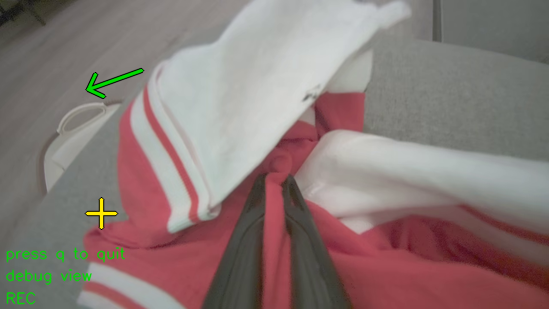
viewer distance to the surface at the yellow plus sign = 14.9 cm
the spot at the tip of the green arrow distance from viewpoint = 85.0 cm
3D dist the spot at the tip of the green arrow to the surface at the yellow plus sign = 102.5 cm
